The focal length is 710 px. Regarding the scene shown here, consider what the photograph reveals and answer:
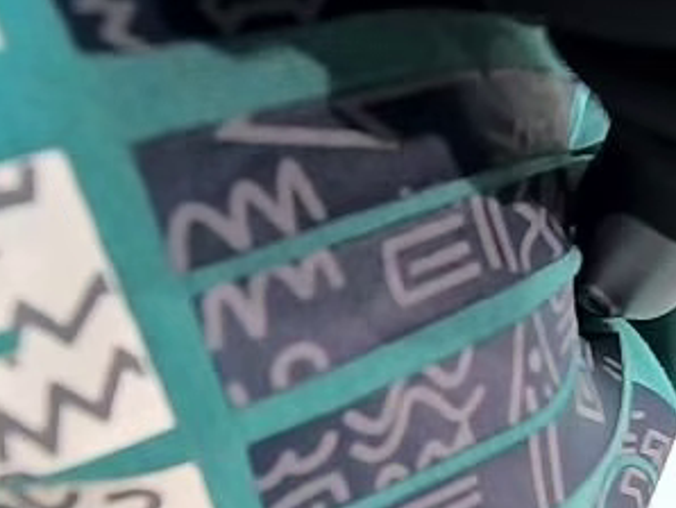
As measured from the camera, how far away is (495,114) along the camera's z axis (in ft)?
0.23

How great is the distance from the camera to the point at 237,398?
0.199ft

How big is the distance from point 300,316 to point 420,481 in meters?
0.02

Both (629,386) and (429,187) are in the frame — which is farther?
(629,386)

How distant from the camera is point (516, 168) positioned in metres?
0.07

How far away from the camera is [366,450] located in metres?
0.07

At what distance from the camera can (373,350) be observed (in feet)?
0.21

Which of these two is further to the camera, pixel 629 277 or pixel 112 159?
pixel 629 277

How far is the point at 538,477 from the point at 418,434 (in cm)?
1.7

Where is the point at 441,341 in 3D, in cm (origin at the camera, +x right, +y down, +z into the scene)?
(1.0, 0.8, 6.7)

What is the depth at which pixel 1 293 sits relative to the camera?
0.06 metres

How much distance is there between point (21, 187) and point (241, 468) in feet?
0.09

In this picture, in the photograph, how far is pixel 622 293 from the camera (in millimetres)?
88

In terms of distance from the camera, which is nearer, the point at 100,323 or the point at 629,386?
the point at 100,323

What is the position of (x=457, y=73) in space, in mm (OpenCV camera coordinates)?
(11, -17, 67)

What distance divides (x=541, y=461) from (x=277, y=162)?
0.140 ft

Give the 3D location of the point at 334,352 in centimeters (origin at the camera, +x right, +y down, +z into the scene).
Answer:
(0.0, 0.9, 6.3)

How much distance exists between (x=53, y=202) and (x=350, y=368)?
0.03m

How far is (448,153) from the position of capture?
0.07 meters

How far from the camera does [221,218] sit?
5.8 cm
